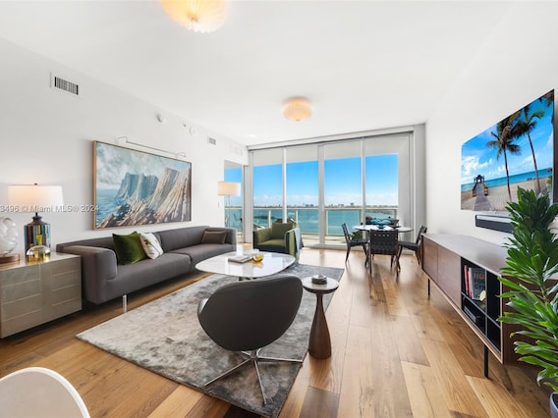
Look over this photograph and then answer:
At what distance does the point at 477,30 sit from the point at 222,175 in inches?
194

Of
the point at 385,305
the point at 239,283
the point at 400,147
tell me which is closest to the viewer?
the point at 239,283

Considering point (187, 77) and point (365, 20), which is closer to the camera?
point (365, 20)

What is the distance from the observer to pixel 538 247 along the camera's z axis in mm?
1012

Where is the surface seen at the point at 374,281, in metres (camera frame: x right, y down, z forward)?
(1.46, 1.09, 3.38)

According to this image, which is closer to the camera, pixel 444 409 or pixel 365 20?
pixel 444 409

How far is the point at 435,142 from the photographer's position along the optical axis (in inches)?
159

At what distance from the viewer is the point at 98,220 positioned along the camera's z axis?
325 centimetres

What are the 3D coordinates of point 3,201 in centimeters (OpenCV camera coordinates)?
(-285, -8, 249)

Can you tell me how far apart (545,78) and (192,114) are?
15.1 feet

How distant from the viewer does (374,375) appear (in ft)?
5.09

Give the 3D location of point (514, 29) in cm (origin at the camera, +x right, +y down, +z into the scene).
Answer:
(209, -159, 193)

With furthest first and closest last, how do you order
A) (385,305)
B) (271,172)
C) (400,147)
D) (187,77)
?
(271,172) > (400,147) > (187,77) > (385,305)

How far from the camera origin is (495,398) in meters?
1.33

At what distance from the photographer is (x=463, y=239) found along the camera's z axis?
2.45 metres

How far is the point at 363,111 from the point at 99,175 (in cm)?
436

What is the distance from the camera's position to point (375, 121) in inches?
184

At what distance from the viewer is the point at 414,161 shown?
4.97m

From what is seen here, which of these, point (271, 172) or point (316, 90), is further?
point (271, 172)

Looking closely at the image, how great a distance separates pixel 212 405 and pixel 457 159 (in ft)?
12.6

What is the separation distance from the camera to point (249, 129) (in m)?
5.18

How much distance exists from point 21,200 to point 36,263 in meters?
0.63

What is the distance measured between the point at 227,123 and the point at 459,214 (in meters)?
4.40
